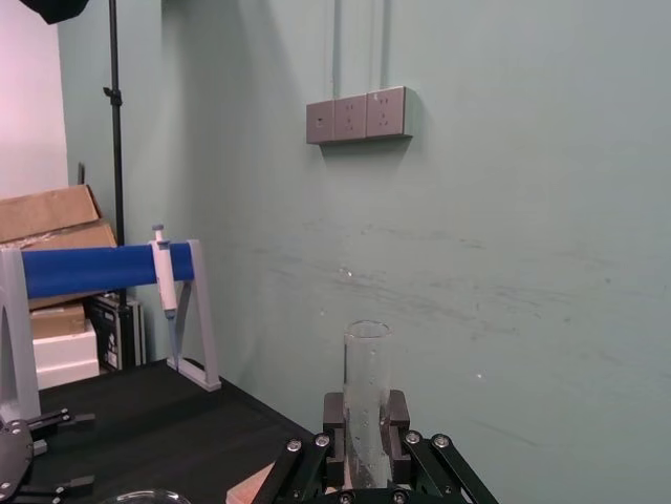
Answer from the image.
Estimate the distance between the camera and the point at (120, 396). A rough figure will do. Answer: Approximately 733mm.
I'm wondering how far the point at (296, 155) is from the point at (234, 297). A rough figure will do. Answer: Approximately 504mm.
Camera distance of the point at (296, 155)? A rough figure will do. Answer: Approximately 1028mm.
